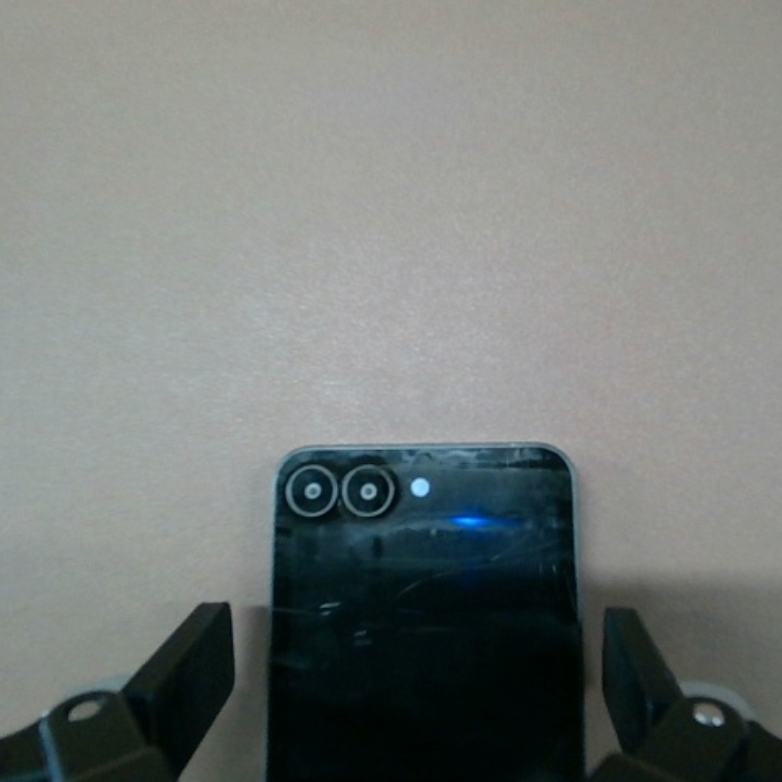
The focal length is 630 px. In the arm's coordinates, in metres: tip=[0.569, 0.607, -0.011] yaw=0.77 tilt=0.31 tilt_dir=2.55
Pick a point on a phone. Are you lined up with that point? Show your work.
Phone: at (426, 663)
Going straight down, the gripper lands at: (423, 622)
Error right in the picture ≈ 0.002 m
Error up in the picture ≈ -0.006 m
Picture right, in the arm's axes = (cos(yaw), sin(yaw)) = (cos(0.77), sin(0.77)) = (0.718, 0.696)
Picture up, in the arm's axes = (-sin(yaw), cos(yaw)) = (-0.696, 0.718)
Move = error right * picture right + error up * picture up = 0.002 * (0.718, 0.696) + (-0.006) * (-0.696, 0.718) = (0.006, -0.003) m
Target = tip + move = (0.569, 0.607) + (0.006, -0.003) = (0.575, 0.604) m
Distance to move = sqrt(0.006^2 + (-0.003)^2) = 0.007 m
Lined up (within 0.02 m)? 0.007 < 0.02, so yes
